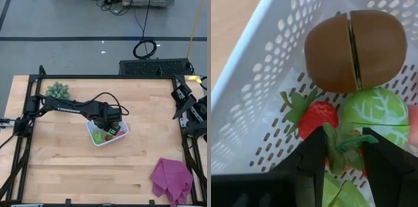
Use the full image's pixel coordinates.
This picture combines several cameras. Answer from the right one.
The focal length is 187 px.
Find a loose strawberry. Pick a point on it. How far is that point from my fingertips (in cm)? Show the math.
Where the fingertips would meet: at (347, 137), depth ≈ 11.0 cm
Loose strawberry: at (317, 117), depth ≈ 14.0 cm
Ahead = object depth − fingertip depth = 14.0 − 11.0 = 3.0 cm
Right of the fingertips ≈ -1.9 cm
Down from the fingertips ≈ -1.0 cm
Straight-line distance = √(ahead² + right² + down²) = √(3.0² + (-1.9)² + (-1.0)²) = 3.7 cm
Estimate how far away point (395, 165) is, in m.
0.06
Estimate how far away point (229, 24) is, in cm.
13.7
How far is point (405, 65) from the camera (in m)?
0.16
